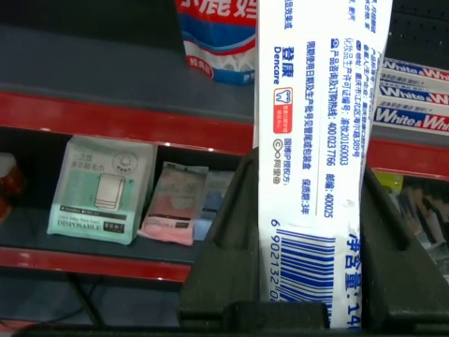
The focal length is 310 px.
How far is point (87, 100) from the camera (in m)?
0.349
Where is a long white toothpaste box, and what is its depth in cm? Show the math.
Position in the image: (416, 109)
Opposite edges: (436, 133), (442, 94)
Size in the image = √((442 − 436)² + (133 − 94)²) = 39 px
Real size ≈ 4.8 cm
Distance from the camera = focal length × real size ÷ size in the image = 310 × 4.8 ÷ 39 = 38.2 cm
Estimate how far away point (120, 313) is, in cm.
95.6
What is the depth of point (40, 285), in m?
0.965
